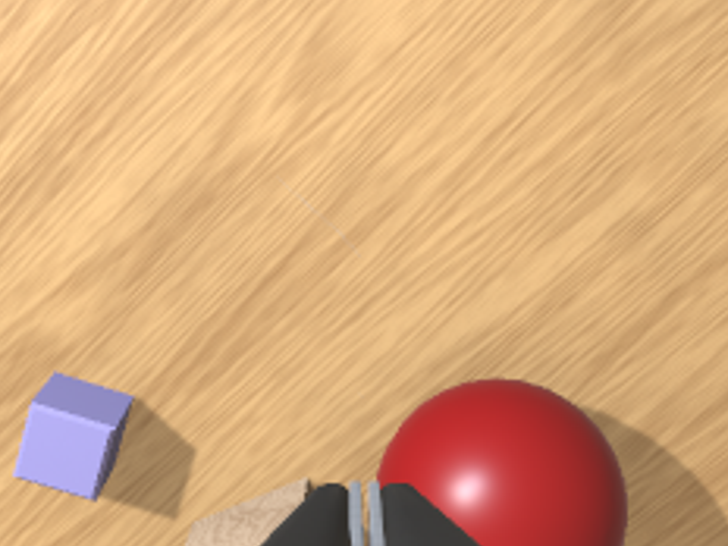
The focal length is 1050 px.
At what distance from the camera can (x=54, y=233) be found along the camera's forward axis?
0.297 m

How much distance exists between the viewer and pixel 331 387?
309 mm

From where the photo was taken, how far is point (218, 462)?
317 millimetres

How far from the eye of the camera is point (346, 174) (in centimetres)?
29.0

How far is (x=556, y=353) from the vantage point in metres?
0.305

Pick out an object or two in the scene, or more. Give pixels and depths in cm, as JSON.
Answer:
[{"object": "cube", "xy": [73, 437], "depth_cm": 28.8}, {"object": "ball", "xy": [519, 481], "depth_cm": 25.1}]

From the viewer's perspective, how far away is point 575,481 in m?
0.254

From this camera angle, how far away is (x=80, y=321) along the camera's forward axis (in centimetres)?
30.4

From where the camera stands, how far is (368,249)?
0.297m
